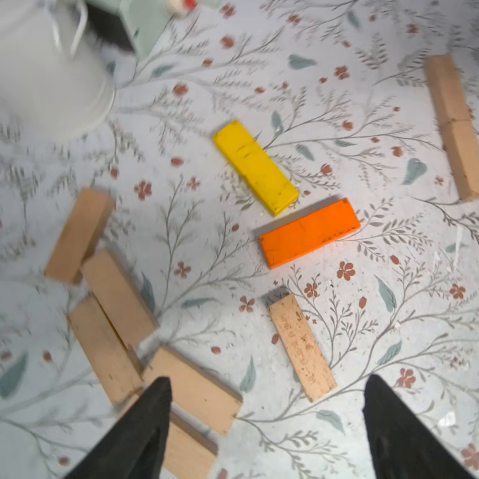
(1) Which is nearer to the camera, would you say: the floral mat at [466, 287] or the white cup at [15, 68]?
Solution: The white cup.
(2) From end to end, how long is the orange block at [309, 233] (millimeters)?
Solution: Around 87 mm.
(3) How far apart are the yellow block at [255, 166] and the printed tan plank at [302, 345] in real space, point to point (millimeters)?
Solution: Around 148 mm.
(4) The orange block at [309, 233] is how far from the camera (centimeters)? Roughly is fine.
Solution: Around 24 cm.
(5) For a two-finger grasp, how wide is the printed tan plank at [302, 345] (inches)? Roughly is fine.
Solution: Around 1 in.
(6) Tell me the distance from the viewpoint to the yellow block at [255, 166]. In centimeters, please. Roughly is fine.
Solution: Around 25 cm.
